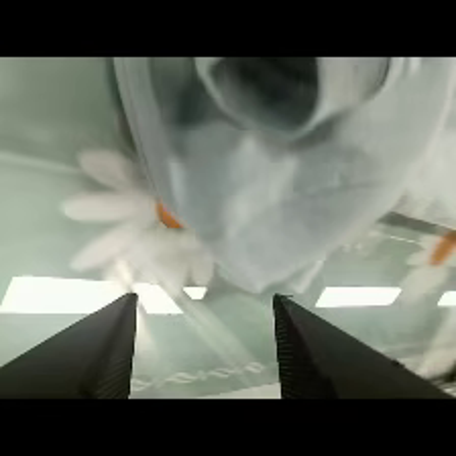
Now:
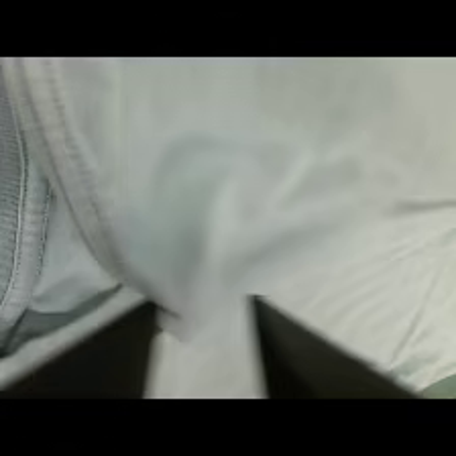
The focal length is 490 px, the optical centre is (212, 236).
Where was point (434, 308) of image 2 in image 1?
[431, 193]
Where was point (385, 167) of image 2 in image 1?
out of view
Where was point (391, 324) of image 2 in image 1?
[401, 180]
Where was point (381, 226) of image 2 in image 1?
out of view
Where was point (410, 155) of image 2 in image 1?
out of view
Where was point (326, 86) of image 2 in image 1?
out of view
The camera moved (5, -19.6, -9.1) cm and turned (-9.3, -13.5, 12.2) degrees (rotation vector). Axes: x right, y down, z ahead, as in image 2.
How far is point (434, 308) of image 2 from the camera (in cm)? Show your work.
Match in image 1: (431, 193)
Lens distortion: small
With the camera's turn undone = (431, 193) rotated by (9.3, 13.5, -12.2) degrees = (574, 29)
Disparity in y = 29 − 308 = -279 px
Pixels from centre = 29 − 236 = -207 px
Depth = (focal length × move down − pixels from centre × move ahead) ÷ disparity = (490 × (-19.6) − (-207) × (-9.1)) ÷ (-279) = (-9604 − 1883.7) ÷ (-279) = -11487.7 ÷ (-279) = 41.2 cm
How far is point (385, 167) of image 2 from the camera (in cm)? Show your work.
Match in image 1: out of view, so can't triangulate
Depth by eye ≈ 28.8 cm
